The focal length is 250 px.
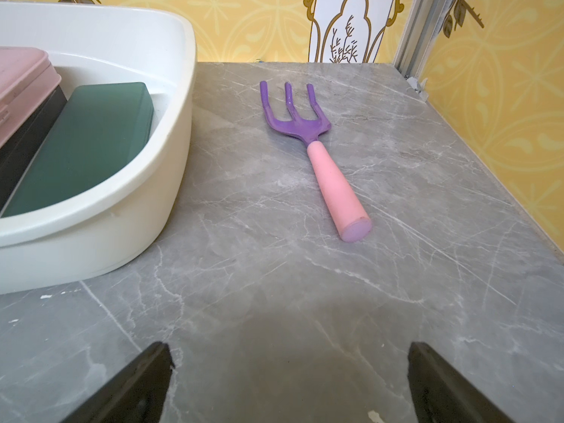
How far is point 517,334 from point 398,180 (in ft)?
0.469

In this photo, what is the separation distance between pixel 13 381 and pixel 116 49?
29.5cm

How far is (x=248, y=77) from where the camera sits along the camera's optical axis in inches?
14.47

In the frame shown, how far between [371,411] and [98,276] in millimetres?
189

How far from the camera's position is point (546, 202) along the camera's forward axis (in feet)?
0.913

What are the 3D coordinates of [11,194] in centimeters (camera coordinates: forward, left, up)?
(20.6, 21.8, 1.3)

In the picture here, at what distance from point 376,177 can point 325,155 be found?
5.9cm

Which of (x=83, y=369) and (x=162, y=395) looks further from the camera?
(x=83, y=369)

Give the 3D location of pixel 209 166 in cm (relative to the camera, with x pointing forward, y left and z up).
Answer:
(24.8, 7.0, 4.1)

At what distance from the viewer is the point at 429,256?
0.667ft

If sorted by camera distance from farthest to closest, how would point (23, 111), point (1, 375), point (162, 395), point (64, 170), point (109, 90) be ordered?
point (109, 90) > point (23, 111) > point (64, 170) > point (1, 375) > point (162, 395)

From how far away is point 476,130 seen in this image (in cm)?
35.4

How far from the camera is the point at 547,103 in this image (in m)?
0.271

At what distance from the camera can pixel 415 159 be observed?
278mm

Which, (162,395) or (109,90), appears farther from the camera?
(109,90)

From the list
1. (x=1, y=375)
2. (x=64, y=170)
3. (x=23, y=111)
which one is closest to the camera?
(x=1, y=375)

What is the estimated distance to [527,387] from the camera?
0.501 ft

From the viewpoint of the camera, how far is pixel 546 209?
0.279 metres

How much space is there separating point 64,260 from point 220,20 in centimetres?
39.1

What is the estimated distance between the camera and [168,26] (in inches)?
10.50

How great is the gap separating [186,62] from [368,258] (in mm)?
200

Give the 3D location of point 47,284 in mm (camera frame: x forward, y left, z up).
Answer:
(153, 141, -41)

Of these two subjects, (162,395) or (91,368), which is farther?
(91,368)
